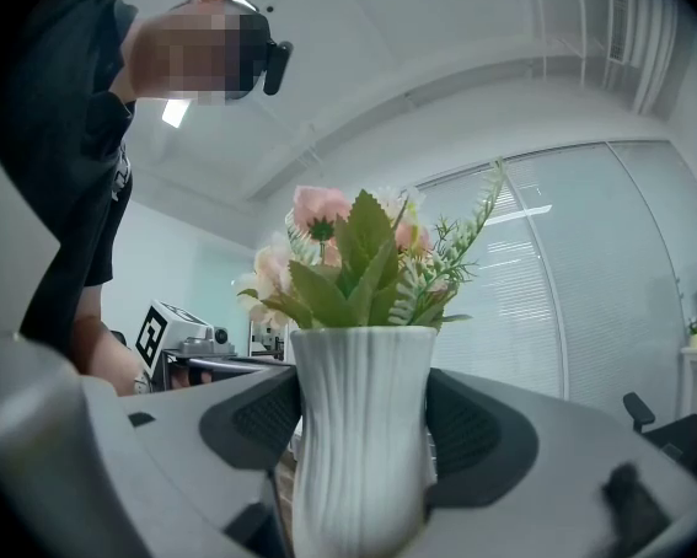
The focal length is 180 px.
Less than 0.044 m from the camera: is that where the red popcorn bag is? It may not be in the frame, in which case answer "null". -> null
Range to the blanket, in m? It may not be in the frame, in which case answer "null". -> null
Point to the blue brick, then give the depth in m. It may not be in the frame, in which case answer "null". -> null
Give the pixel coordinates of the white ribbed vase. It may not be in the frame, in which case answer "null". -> x=363, y=382
